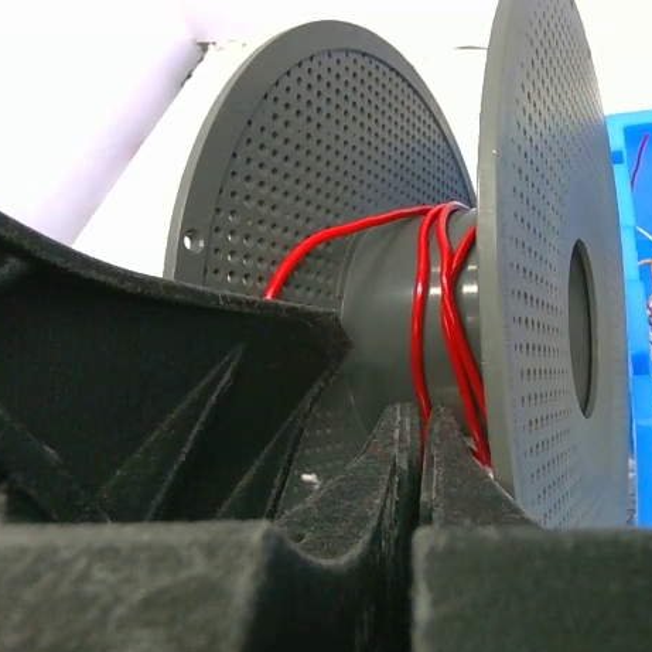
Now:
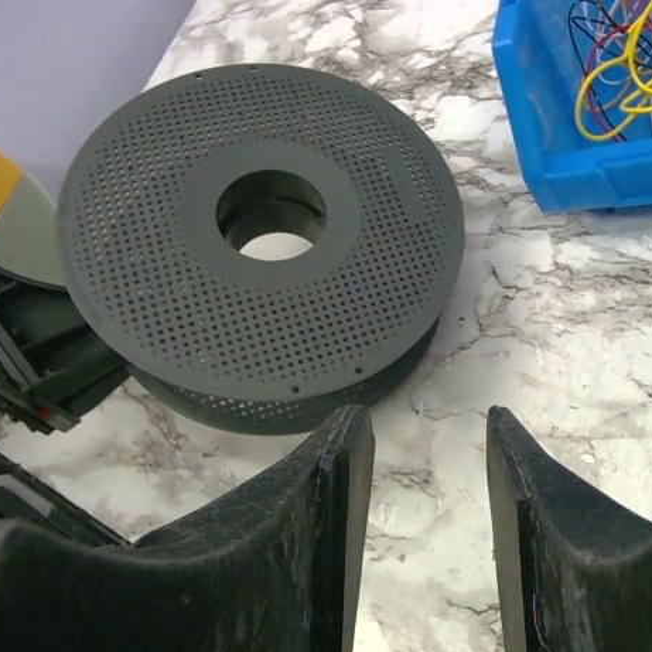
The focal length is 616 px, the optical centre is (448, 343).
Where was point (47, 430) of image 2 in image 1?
out of view
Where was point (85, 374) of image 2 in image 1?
moved
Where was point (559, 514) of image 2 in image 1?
on the gripper
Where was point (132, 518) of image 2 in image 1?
out of view
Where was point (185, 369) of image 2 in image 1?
moved
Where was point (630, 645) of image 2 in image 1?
on the gripper
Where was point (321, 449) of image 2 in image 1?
on the gripper
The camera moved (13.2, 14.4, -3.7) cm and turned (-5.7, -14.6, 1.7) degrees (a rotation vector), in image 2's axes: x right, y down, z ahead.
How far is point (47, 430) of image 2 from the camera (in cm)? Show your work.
In image 1: out of view, so can't triangulate
Depth ≈ 31.9 cm
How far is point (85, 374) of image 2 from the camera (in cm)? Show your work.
In image 1: it moved, so can't triangulate
Depth ≈ 32.0 cm
